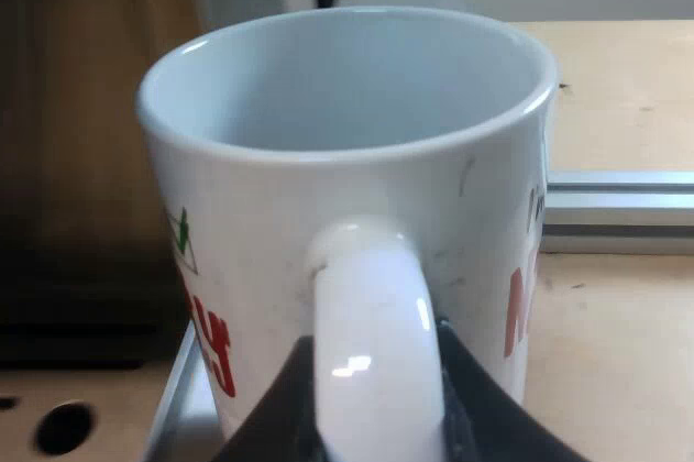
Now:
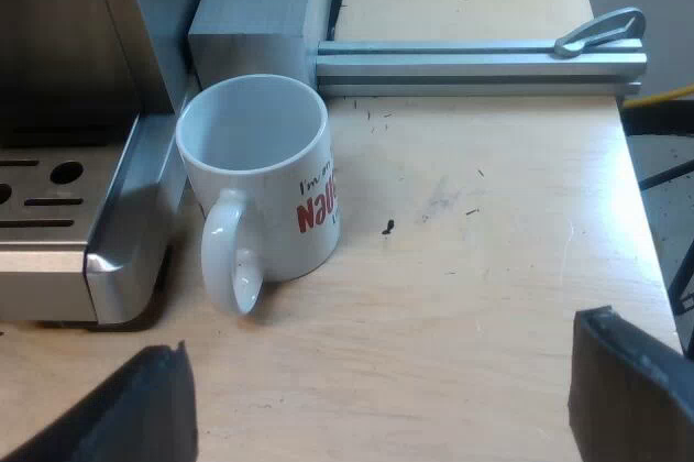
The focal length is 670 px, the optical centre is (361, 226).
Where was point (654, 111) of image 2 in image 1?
out of view
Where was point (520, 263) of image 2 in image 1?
out of view
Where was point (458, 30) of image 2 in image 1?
[651, 154]
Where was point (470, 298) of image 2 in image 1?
out of view
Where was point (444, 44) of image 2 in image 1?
[665, 178]
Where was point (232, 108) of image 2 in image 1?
hidden
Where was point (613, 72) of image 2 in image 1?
out of view
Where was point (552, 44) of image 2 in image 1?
out of view
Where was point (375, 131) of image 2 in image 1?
[568, 315]
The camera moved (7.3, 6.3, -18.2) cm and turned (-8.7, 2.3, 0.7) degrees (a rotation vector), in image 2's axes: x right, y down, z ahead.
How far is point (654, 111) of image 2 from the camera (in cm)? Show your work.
Match in image 1: out of view, so can't triangulate
Depth ≈ 159.8 cm
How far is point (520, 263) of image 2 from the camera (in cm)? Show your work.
Match in image 1: out of view, so can't triangulate
Depth ≈ 41.6 cm
